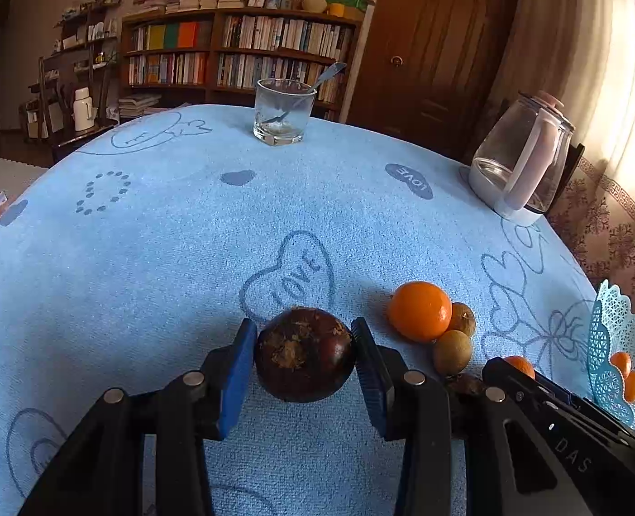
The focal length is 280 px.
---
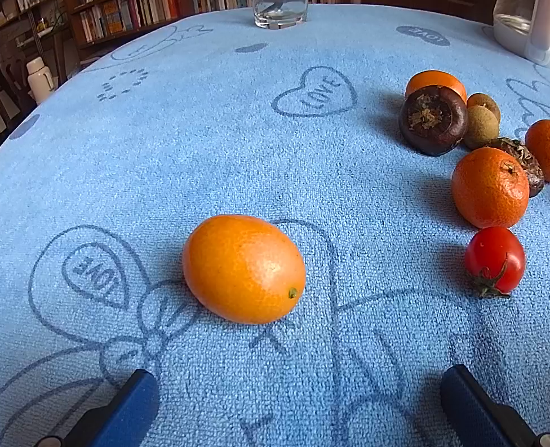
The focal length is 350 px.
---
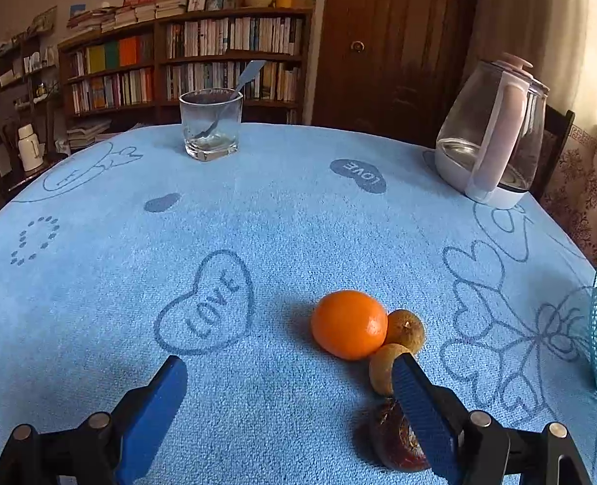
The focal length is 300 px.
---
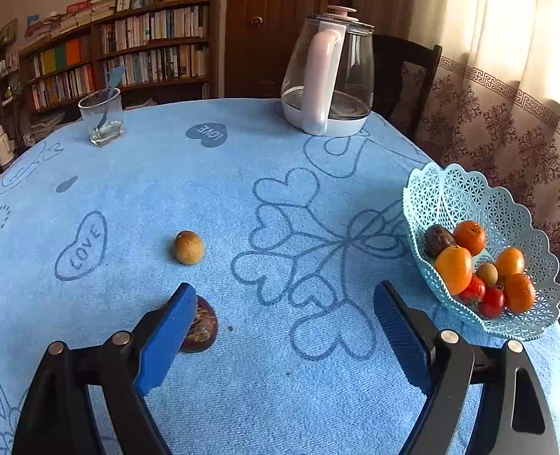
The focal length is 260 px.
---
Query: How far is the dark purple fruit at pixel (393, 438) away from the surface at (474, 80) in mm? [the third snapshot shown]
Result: 409 millimeters.
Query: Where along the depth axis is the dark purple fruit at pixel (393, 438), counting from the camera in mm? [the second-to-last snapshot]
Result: 109 millimeters.
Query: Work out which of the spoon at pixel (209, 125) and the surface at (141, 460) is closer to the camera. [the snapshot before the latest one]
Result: The surface at (141, 460).
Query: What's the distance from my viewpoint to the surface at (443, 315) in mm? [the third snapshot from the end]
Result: 117 millimeters.
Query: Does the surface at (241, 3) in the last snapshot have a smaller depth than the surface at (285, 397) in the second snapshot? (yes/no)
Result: No.
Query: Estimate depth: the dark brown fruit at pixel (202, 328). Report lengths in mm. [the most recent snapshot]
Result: 148 millimeters.
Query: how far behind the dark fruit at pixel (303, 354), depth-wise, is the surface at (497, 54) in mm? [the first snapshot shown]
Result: 967 millimeters.
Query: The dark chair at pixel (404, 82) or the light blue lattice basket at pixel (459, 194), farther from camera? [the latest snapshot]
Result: The dark chair.
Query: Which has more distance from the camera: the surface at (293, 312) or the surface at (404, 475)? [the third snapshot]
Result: The surface at (293, 312).
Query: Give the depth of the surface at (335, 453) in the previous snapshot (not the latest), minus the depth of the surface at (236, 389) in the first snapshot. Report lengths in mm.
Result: 37 millimeters.
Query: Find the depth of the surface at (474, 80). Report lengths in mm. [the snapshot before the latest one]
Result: 305 millimeters.
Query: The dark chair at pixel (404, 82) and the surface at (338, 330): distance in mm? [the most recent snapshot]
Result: 1175 millimeters.
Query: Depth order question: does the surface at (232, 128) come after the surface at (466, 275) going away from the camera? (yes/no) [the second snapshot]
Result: Yes.
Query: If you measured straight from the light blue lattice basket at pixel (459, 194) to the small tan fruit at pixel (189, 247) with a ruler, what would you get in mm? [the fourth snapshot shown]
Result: 298 millimeters.
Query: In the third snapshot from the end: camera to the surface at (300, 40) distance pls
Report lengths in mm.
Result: 332 millimeters.
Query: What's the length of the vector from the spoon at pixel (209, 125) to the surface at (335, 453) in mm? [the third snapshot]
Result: 336 millimeters.
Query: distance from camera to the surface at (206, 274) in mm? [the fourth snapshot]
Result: 196 millimeters.
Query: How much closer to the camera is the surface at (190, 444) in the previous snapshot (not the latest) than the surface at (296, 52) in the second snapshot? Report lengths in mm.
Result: 192 millimeters.
